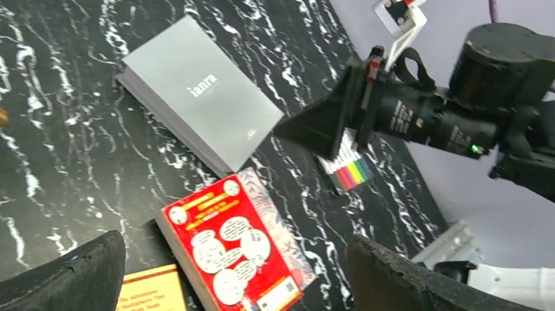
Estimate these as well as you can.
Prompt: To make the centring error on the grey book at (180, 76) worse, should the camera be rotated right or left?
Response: right

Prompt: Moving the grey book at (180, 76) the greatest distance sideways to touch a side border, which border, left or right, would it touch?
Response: right

